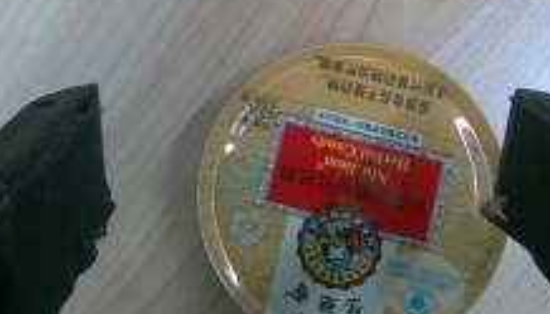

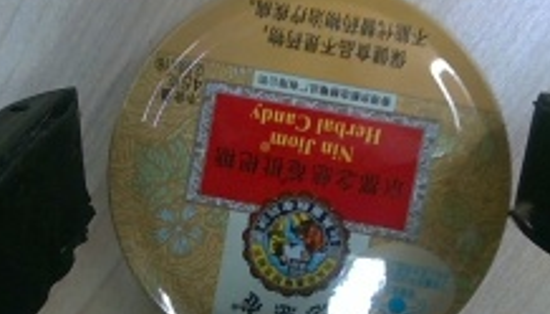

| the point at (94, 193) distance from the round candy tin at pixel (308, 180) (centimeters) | 5 |
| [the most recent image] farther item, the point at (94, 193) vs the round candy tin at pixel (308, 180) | point at (94, 193) |
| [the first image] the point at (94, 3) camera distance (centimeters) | 15 |
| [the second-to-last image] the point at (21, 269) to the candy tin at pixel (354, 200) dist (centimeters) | 7 |
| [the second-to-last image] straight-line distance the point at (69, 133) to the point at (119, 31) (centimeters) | 7 |
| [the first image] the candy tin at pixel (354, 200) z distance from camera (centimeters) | 12 |
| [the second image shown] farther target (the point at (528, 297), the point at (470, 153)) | point at (528, 297) |
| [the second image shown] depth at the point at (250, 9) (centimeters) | 9 |
